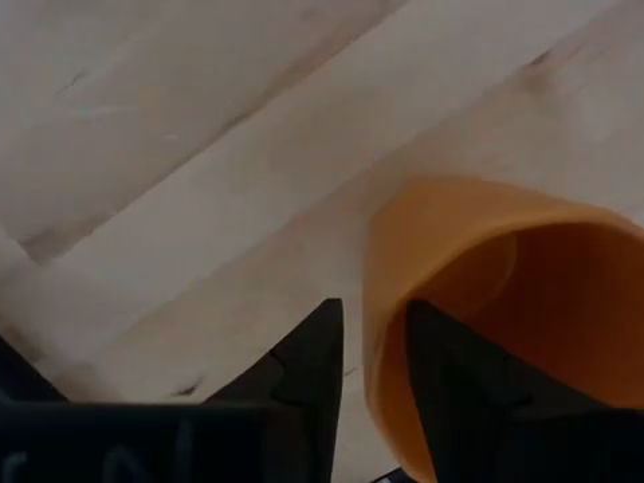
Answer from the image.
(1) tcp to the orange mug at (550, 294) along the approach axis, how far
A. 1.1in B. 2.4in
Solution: B
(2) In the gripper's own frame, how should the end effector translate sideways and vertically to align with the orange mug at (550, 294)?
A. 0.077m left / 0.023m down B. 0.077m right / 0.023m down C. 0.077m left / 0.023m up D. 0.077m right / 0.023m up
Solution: B
